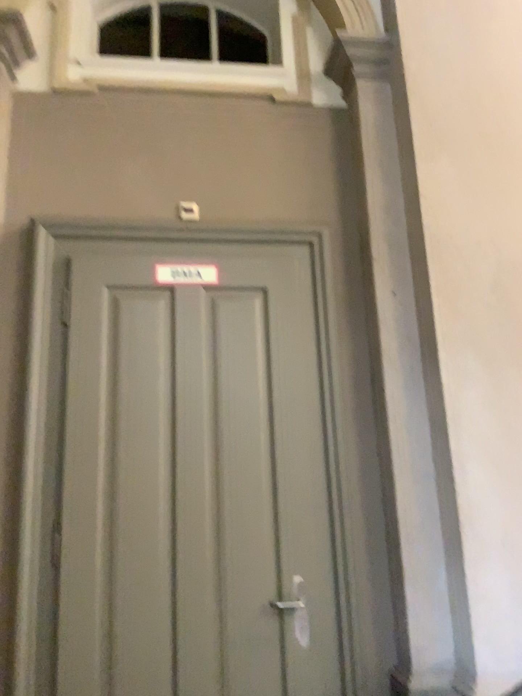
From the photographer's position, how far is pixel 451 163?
2.74 m

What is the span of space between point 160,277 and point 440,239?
128cm

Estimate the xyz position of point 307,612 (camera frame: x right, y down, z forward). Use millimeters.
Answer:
(185, 1088, 2389)

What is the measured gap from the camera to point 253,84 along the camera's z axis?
3.09 m

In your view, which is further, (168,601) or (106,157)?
(106,157)

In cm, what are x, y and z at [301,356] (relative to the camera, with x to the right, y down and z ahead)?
(18, 5, 265)

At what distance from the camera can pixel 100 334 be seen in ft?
8.38

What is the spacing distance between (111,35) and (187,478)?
2572 millimetres

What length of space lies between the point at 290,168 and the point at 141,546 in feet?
6.44

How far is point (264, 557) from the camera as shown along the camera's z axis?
242cm

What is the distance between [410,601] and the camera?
2484mm

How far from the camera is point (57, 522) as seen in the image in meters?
2.35

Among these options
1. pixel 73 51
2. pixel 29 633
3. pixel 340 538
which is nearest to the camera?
pixel 29 633

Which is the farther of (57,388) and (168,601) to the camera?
(57,388)

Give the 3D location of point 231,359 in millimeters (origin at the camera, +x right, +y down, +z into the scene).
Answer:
(-139, 58, 2617)

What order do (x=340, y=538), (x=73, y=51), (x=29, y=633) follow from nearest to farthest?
1. (x=29, y=633)
2. (x=340, y=538)
3. (x=73, y=51)

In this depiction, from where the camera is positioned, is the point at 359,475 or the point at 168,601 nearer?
the point at 168,601

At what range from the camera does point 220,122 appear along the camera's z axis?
303cm

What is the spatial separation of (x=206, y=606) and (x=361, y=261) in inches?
66.9

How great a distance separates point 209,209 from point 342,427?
1240 mm

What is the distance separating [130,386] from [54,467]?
452 mm

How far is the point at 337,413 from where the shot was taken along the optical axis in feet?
8.60

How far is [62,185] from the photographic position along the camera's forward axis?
282 centimetres
